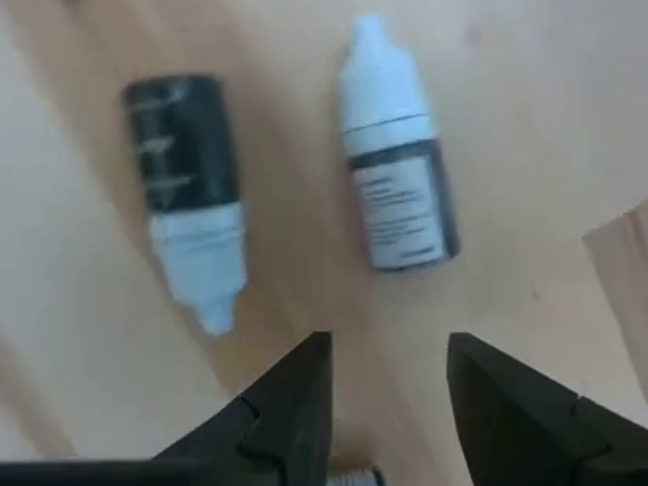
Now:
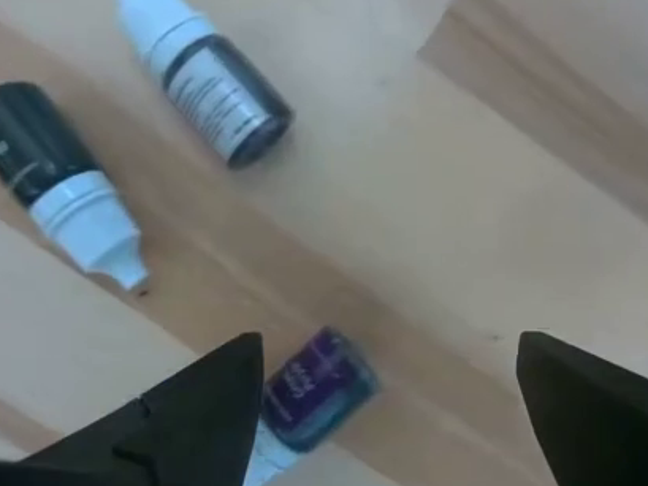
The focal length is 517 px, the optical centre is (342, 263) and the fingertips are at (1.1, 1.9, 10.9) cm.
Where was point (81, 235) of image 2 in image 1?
[194, 271]
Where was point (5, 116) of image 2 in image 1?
[184, 116]
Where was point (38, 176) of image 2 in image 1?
[183, 194]
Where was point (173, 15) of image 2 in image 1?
[406, 102]
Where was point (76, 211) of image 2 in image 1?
[202, 246]
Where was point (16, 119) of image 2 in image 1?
[191, 123]
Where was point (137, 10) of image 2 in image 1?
[373, 74]
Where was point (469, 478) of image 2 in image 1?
out of view
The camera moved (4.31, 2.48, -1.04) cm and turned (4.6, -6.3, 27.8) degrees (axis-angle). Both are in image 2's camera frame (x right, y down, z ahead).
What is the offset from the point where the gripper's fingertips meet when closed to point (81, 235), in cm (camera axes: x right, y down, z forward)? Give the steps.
In image 1: (194, 271)
Lens distortion: small
With the camera's turn undone = (194, 271) rotated by (-4.6, 6.3, -27.8) degrees = (281, 364)
Parallax in x = 281 - 81 = 200 px
Pixels from centre = 281 - 342 = -61 px
Depth = (focal length · move right - pixels from centre · move ahead) / parallax = (517 · 4.31 - (-61) · (-1.04)) / 200 = (2228.27 - 63.44) / 200 = 2164.83 / 200 = 10.8 cm
Right of the camera = (x - centre x) · depth / focal length = (81 - 342) · 10.8 / 517 = -5.5 cm
Down from the camera = (y - centre y) · depth / focal length = (235 - 263) · 10.8 / 517 = -0.6 cm
From the fingertips = (right, down, depth) - fingertips = (-5.5, -0.6, 10.8) - (1.1, 1.9, 10.9) = (-6.6, -2.5, -0.1) cm
Would closing now pinch that exact spot? no
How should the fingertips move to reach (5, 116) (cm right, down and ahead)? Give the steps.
In image 1: (184, 116)
Lens distortion: small
With the camera's turn undone = (184, 116) rotated by (-4.6, 6.3, -27.8) degrees = (206, 235)
Parallax in x = 206 - 5 = 201 px
Pixels from centre = 206 - 342 = -136 px
Depth = (focal length · move right - pixels from centre · move ahead) / parallax = (517 · 4.31 - (-136) · (-1.04)) / 201 = (2228.27 - 141.44) / 201 = 2086.83 / 201 = 10.4 cm
Right of the camera = (x - centre x) · depth / focal length = (5 - 342) · 10.4 / 517 = -6.8 cm
Down from the camera = (y - centre y) · depth / focal length = (116 - 263) · 10.4 / 517 = -3.0 cm
From the fingertips = (right, down, depth) - fingertips = (-6.8, -3.0, 10.4) - (1.1, 1.9, 10.9) = (-7.9, -4.9, -0.5) cm
Would closing now pinch that exact spot? no
